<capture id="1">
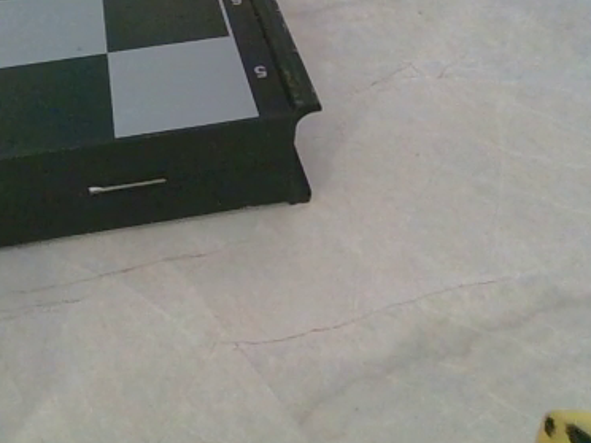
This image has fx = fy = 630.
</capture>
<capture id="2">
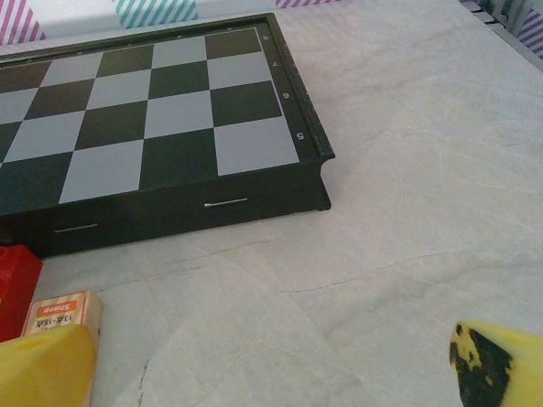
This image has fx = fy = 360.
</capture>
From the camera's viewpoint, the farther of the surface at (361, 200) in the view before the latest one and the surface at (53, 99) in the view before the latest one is the surface at (361, 200) in the view before the latest one.
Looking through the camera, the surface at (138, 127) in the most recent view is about 209 mm away.
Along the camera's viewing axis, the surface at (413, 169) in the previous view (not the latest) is 225 mm out.
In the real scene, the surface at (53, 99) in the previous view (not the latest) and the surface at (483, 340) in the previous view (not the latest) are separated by 143 mm, point to point.
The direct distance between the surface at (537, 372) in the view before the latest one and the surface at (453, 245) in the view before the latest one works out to 45 mm.
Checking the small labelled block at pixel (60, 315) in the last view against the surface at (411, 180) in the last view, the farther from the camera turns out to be the surface at (411, 180) in the last view.
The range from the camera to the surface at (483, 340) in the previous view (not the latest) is 184 mm.
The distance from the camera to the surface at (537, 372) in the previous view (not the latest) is 179 mm.
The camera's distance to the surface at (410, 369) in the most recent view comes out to 152 mm.
